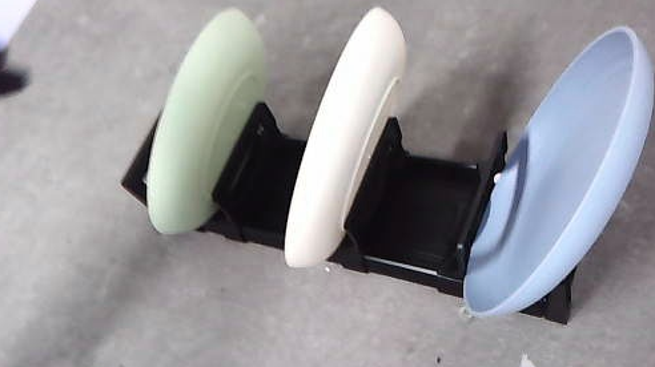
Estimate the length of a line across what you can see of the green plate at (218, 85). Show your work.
Actual size ≈ 18.7 cm
Opposite edges: (158, 231), (248, 19)
Size in pixels = √((248 - 158)² + (231 - 19)²) = 230 px
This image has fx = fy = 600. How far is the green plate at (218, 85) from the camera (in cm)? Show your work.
Distance = focal length · actual size / size in pixels = 600 · 18.7 / 230 = 48.8 cm
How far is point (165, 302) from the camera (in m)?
0.581
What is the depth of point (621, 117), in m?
0.301
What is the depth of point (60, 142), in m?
0.737
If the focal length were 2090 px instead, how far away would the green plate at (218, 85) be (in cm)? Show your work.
Distance = focal length · actual size / size in pixels = 2090 · 18.7 / 230 = 169.9 cm
